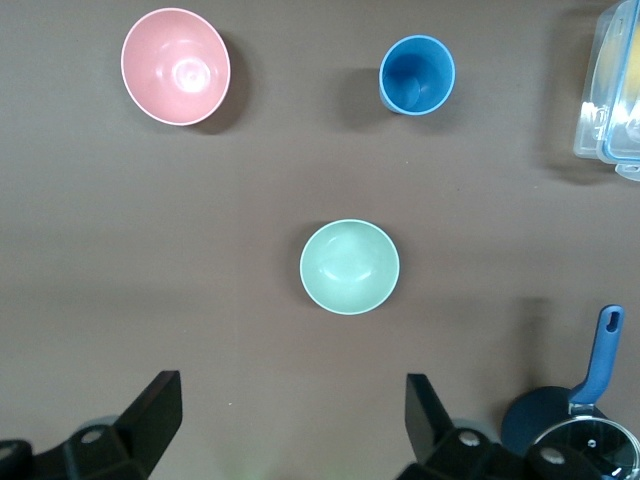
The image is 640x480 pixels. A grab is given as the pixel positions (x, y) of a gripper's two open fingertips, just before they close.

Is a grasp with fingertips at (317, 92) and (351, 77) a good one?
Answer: No

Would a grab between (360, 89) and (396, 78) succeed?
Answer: Yes

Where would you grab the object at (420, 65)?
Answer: [[396, 120], [398, 39]]

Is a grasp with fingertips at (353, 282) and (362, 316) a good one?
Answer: Yes

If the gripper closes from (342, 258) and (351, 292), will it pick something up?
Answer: No

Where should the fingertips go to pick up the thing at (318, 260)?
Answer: [[329, 318], [332, 262]]

